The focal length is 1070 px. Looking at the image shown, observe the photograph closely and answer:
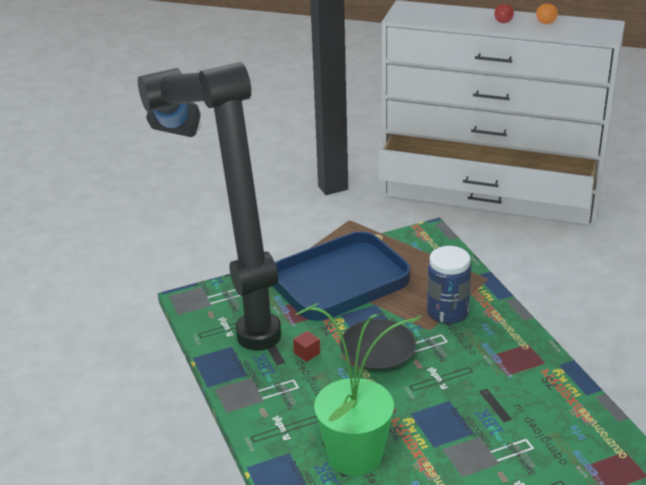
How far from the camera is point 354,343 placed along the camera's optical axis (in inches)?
80.24

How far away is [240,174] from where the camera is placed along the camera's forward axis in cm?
187.6

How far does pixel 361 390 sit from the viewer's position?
177.1 centimetres

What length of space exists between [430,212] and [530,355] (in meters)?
1.859

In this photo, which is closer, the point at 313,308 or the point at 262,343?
the point at 313,308

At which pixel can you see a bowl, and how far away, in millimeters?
(384, 349), 2028 millimeters

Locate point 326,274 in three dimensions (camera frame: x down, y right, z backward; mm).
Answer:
(67, 8, -2232)

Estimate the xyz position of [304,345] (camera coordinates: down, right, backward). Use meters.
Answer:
(0.193, -0.036, -1.996)

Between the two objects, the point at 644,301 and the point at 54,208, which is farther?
the point at 54,208

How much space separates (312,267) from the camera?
225.3 cm

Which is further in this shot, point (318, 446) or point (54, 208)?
point (54, 208)

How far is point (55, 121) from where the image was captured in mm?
4502

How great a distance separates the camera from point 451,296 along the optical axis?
2043 millimetres

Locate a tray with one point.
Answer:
[341,275]

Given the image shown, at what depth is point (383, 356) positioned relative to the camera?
6.597ft

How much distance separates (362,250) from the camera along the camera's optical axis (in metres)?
2.300

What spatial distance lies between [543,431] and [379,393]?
30.9 centimetres

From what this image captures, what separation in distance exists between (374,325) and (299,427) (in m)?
0.288

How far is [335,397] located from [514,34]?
199.2 cm
